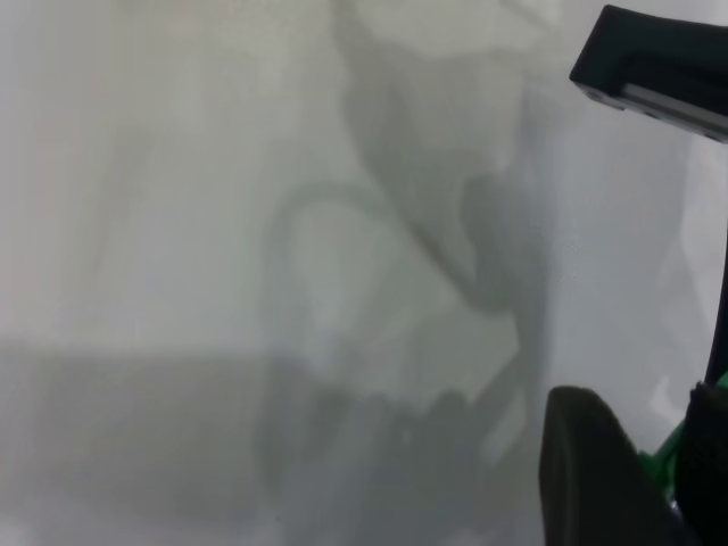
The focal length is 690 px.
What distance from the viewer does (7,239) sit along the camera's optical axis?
16.7cm

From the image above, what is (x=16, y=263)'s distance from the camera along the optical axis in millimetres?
166

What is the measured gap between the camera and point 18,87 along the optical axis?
0.573 ft

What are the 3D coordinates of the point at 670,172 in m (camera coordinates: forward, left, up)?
(0.258, -0.110, 0.040)

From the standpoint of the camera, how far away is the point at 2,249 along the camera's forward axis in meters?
0.17

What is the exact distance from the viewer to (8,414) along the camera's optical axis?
16.0 centimetres

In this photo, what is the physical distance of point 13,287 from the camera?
16.5cm

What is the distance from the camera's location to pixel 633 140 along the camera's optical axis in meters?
0.25

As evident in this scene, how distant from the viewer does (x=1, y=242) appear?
0.545 feet

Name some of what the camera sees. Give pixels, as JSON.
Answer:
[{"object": "green slider", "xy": [664, 461]}]
